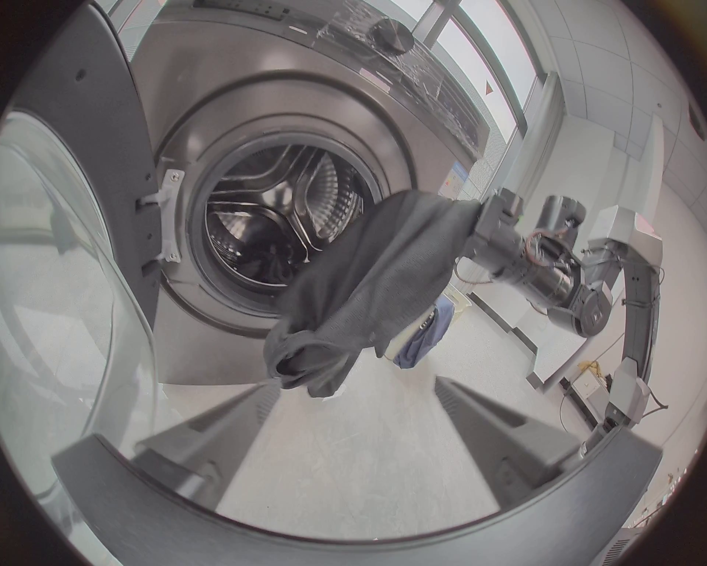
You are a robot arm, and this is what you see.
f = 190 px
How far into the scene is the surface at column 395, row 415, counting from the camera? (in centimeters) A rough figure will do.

58 centimetres.

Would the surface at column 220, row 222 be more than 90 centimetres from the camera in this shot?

No.

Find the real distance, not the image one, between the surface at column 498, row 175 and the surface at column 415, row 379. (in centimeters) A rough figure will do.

197 centimetres.

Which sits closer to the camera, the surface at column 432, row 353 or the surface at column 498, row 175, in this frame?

The surface at column 432, row 353.

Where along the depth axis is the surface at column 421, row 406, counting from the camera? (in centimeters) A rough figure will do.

65 centimetres.

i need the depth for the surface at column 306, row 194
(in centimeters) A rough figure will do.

50 centimetres.

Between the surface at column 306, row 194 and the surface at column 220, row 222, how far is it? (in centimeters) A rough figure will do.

26 centimetres.

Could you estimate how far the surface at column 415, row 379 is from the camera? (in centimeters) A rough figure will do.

77 centimetres.

